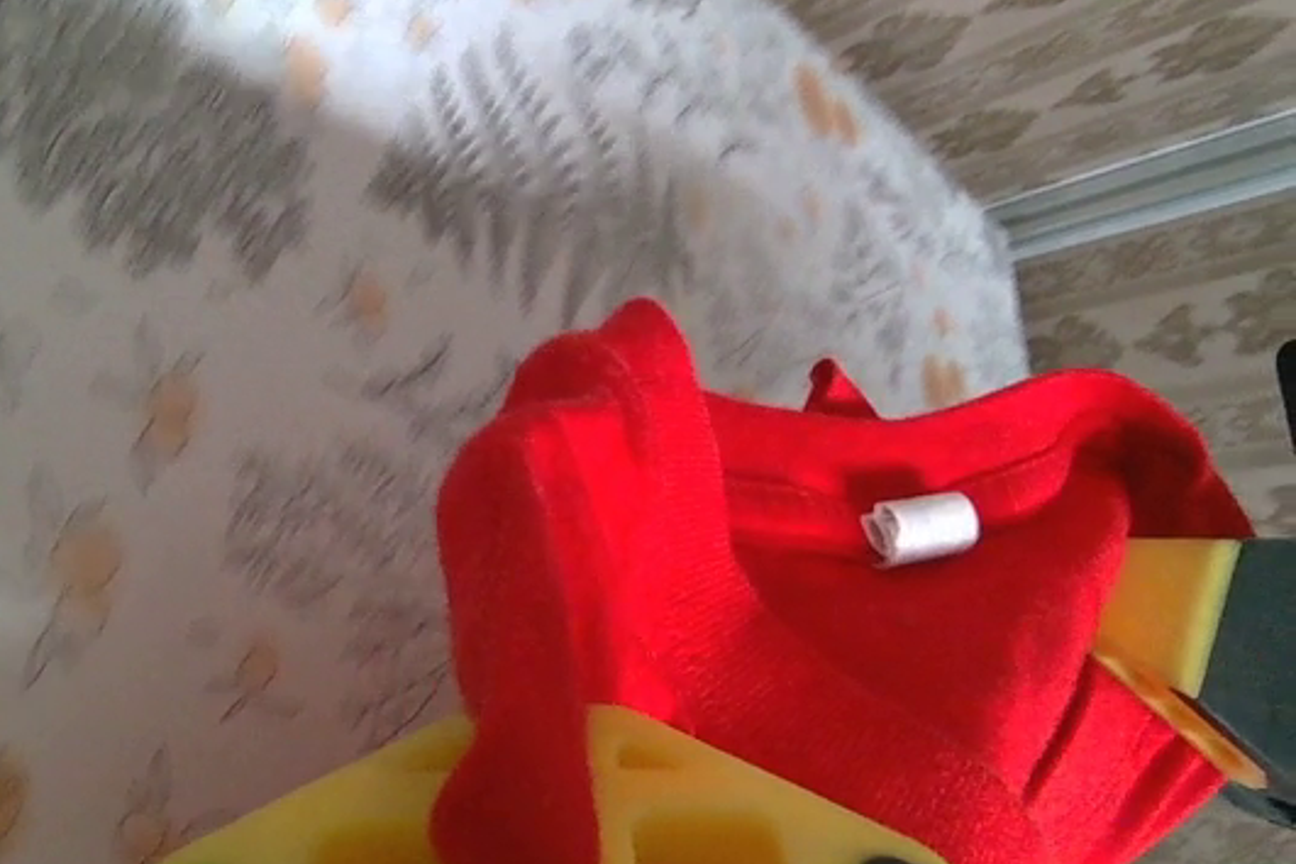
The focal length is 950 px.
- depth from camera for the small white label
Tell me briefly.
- 163 millimeters, roughly.
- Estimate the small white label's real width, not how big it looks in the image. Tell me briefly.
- Roughly 11 millimeters.
